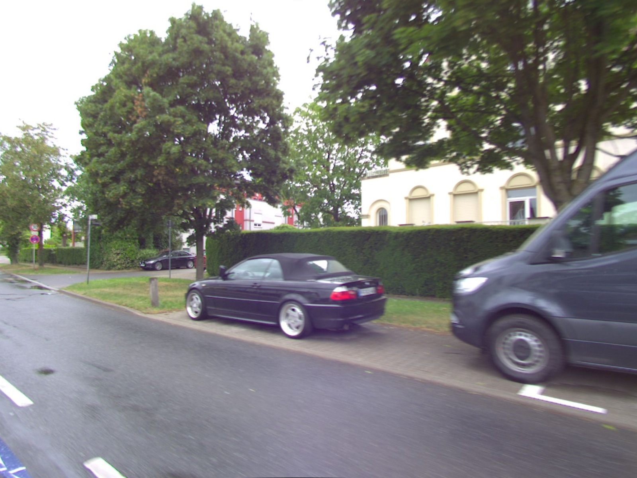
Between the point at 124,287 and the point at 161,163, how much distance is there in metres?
4.71

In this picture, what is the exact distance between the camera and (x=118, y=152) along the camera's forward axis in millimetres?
12743

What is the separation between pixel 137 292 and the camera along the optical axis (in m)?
12.8

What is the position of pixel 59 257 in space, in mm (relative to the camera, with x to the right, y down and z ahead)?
(-24465, 1646, 36385)

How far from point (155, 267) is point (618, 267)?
2855cm

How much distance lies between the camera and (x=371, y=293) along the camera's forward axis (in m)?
6.55

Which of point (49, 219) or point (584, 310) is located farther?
point (49, 219)

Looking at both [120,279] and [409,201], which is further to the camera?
[409,201]

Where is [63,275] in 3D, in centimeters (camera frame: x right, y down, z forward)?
(-1536, 213, 2327)

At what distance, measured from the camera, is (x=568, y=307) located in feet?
13.7

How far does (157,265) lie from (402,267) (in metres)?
20.8

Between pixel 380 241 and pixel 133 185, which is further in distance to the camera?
pixel 380 241

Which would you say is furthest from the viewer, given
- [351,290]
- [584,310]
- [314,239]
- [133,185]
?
[314,239]

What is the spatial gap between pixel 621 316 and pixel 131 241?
31.0 meters

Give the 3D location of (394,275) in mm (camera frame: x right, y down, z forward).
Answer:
(2579, 1195, 13685)

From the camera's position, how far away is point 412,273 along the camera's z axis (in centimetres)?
1346

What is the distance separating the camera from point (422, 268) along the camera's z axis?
43.6 feet

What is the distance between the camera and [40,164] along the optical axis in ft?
94.9

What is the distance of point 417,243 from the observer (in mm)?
13464

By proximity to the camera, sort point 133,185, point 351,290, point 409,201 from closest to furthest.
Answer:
point 351,290 < point 133,185 < point 409,201

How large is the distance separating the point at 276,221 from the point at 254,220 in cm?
440

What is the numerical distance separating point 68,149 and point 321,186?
787 inches

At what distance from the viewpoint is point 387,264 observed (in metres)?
14.0
